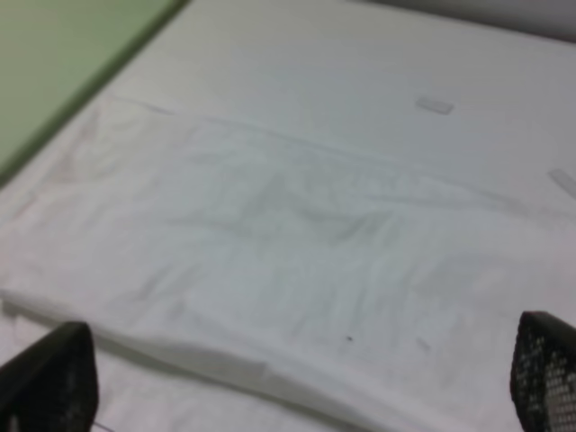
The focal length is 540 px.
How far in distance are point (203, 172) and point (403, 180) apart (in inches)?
6.76

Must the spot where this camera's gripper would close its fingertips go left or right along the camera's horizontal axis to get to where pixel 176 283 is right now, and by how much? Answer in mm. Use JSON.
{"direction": "left", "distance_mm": 87}

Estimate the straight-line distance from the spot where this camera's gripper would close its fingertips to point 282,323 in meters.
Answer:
0.26

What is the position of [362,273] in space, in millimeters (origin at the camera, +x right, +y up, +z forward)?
(55, -39, 394)

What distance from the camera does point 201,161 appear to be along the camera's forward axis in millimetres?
486

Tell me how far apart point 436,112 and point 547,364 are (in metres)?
0.42

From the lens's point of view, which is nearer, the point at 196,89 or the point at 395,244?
the point at 395,244

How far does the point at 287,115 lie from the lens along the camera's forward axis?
518 millimetres

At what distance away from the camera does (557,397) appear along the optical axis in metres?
0.10

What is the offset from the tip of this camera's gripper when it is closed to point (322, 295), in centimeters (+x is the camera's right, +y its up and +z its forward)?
(2.1, -2.4, 26.7)

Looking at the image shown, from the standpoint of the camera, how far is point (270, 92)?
1.788ft

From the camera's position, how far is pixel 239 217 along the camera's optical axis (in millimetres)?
437

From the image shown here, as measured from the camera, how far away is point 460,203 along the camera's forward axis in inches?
16.78

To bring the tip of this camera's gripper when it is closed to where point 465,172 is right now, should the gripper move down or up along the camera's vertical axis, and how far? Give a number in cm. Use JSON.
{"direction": "up", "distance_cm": 6.9}

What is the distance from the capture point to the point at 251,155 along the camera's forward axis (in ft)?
1.59

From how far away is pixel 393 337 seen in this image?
1.183ft

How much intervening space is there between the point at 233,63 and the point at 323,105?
0.13m

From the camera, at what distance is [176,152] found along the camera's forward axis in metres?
0.50

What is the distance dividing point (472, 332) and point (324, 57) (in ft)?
1.09

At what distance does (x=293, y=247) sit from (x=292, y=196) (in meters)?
0.05

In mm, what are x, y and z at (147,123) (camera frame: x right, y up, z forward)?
(-135, 93, 530)

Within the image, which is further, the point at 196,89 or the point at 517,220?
the point at 196,89

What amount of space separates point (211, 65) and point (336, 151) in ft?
0.65

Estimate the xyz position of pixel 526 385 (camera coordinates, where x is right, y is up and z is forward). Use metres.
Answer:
(0.050, -0.035, 0.114)
